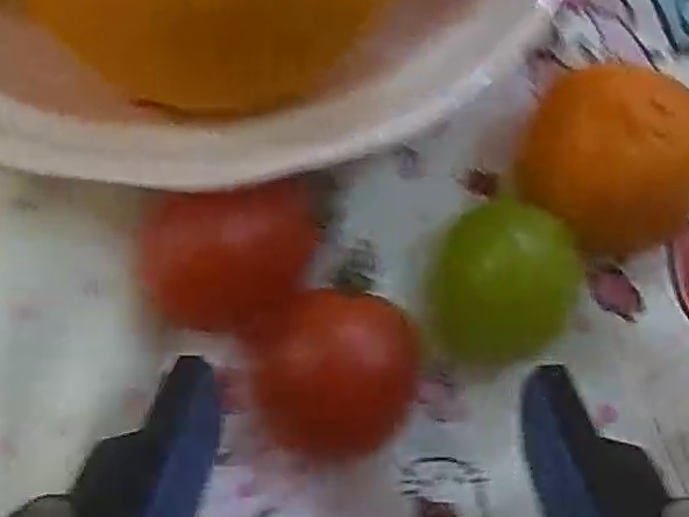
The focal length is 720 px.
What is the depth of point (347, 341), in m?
0.126
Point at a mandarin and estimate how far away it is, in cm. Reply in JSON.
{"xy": [615, 161], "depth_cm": 14.1}
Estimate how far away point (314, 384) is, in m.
0.125
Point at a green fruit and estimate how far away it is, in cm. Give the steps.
Position in the image: (504, 280)
Edge pixels: (431, 256), (568, 321)
Apparent size = sqrt((568 - 431)**2 + (321 - 256)**2) = 152 px
True size ~ 3.2 cm
Depth = focal length * true size / apparent size = 720 * 3.2 / 152 = 15.2 cm
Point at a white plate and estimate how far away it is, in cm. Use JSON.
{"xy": [85, 137], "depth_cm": 12.4}
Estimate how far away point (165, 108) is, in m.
0.134
